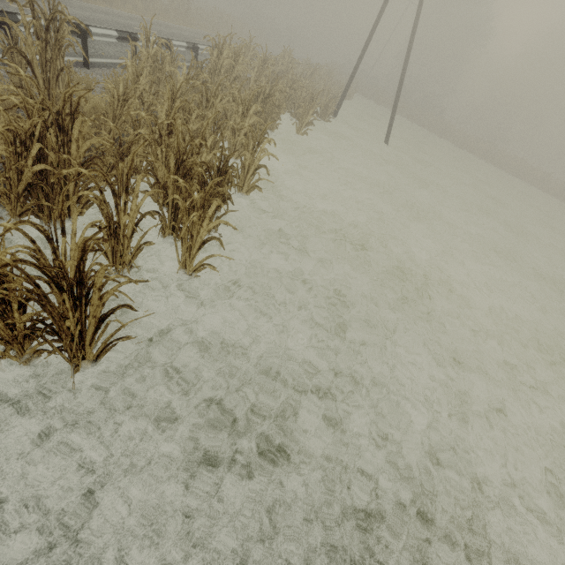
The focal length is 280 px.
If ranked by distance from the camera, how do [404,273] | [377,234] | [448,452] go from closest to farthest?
[448,452] → [404,273] → [377,234]

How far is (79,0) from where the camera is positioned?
15.3 meters

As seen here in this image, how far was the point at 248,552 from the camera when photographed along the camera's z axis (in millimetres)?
2477

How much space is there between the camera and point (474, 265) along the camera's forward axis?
9.61m

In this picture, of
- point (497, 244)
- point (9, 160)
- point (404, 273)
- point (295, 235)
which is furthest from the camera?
point (497, 244)

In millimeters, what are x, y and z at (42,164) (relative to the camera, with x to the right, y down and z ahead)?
(-2733, -1344, 3221)

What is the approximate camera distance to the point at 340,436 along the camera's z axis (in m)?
3.54

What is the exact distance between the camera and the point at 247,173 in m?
6.24

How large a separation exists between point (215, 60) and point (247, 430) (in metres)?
10.6

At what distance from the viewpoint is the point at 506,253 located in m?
11.8

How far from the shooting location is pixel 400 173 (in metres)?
15.4

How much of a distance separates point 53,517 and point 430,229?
11.8 metres

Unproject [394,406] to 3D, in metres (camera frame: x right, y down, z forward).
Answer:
(1.65, 1.84, 4.18)

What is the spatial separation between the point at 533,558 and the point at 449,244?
8849 mm

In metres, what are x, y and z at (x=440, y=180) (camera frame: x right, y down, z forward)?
(10.03, -6.49, 17.98)

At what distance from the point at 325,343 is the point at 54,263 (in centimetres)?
365

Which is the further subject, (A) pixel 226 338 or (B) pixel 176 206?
(B) pixel 176 206

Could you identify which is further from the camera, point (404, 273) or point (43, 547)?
point (404, 273)

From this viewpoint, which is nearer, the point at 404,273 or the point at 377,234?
the point at 404,273

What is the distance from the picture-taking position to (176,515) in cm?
247

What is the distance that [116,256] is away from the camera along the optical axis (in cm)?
353

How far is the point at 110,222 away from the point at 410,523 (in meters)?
4.77
